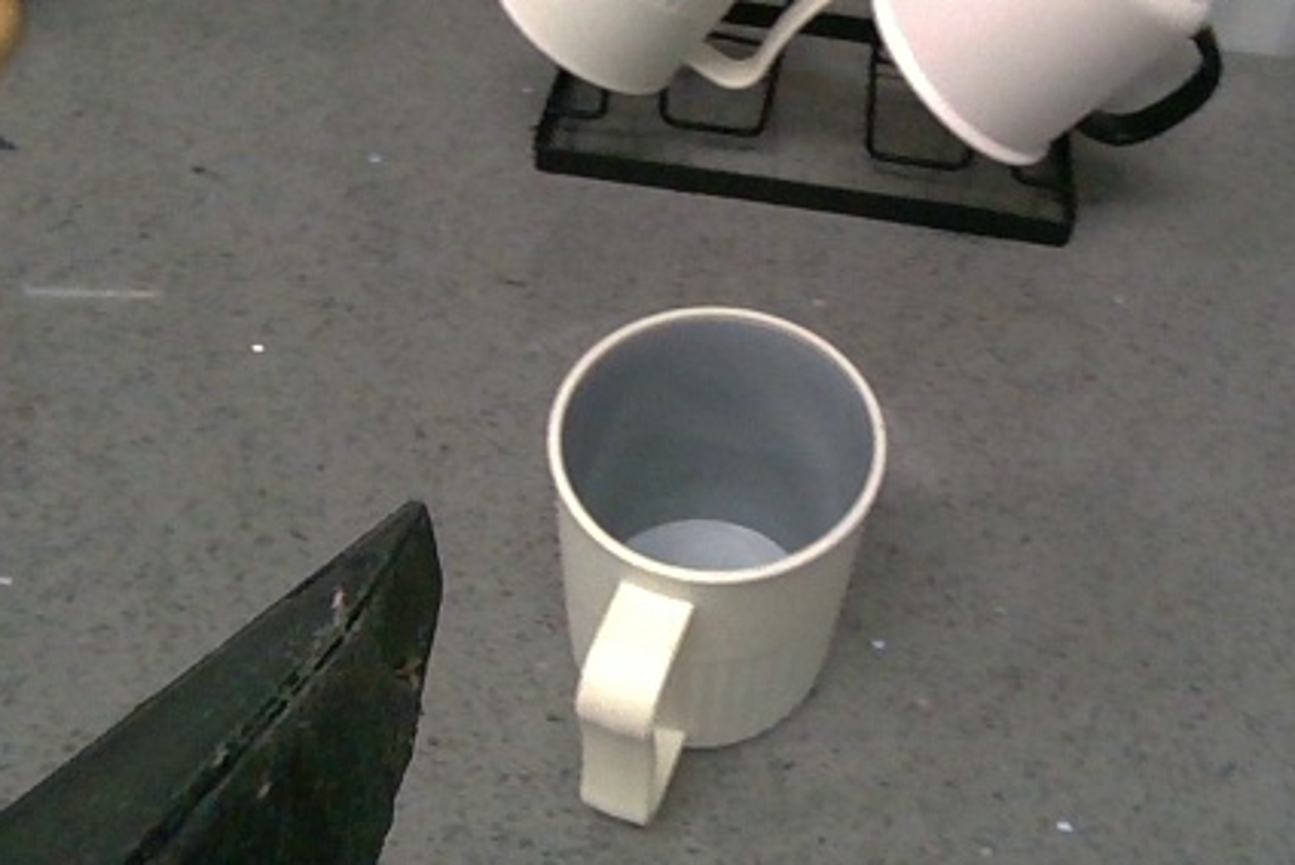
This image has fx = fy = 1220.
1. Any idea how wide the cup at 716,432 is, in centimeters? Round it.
7 centimetres
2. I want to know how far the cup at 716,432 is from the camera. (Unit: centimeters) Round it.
35 centimetres
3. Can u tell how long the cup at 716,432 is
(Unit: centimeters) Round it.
12 centimetres
